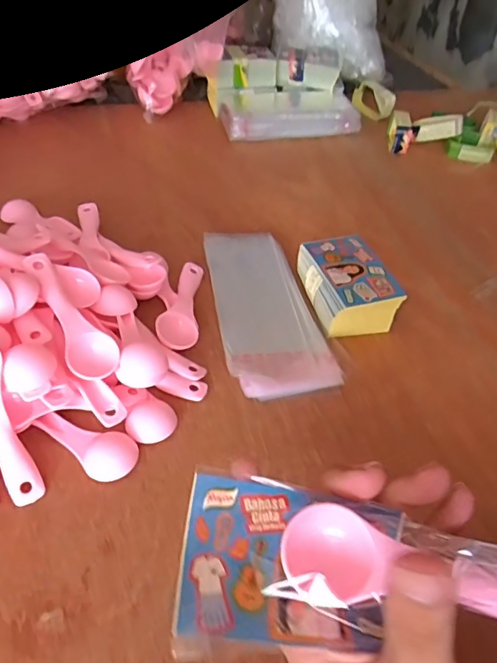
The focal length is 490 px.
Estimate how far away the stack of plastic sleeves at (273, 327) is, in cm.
46.4
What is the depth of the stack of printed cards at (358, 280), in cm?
46.7
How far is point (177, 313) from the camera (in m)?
0.441
